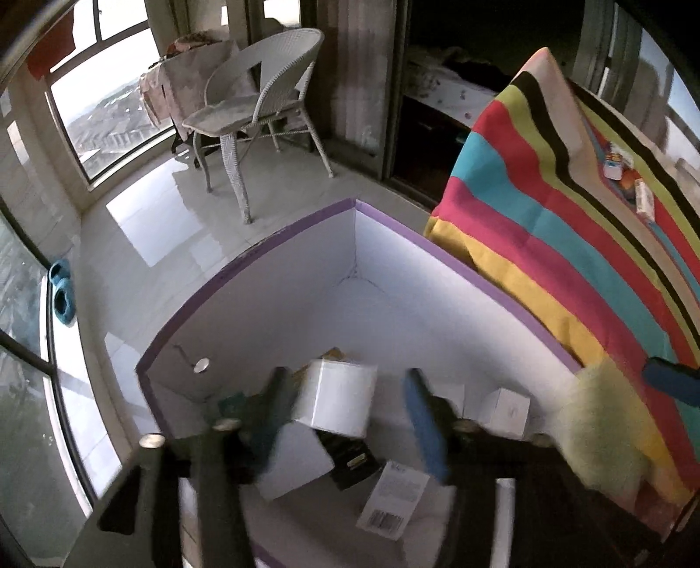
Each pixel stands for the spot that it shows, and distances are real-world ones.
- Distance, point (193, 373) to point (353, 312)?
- 16.7 centimetres
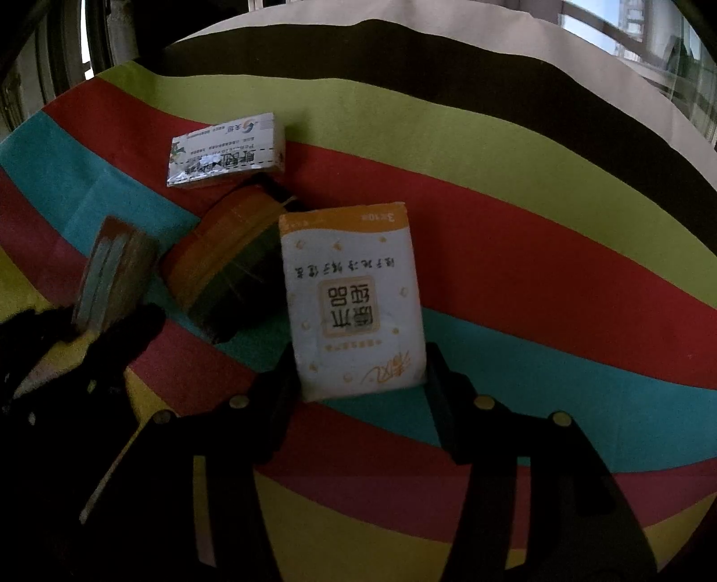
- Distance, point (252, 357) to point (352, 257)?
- 7.5 centimetres
